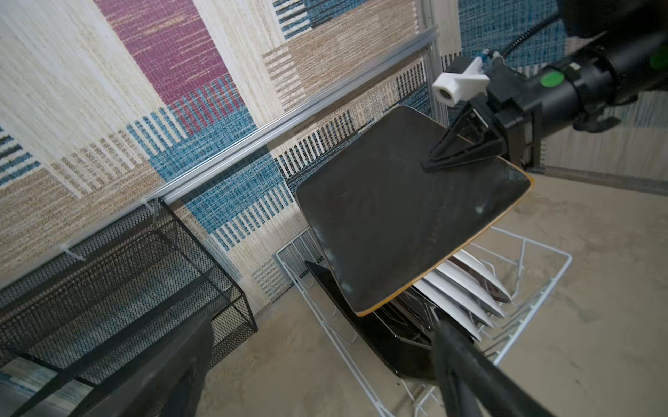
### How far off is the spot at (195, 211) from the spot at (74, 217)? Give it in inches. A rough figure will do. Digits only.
8

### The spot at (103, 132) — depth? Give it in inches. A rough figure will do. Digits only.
16

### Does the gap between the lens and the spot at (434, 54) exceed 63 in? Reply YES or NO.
NO

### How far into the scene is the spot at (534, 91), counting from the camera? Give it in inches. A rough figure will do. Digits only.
8

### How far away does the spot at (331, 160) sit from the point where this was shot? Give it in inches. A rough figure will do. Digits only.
14

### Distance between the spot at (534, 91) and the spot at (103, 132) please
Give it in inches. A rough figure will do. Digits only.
23

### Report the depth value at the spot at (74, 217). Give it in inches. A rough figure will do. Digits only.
16

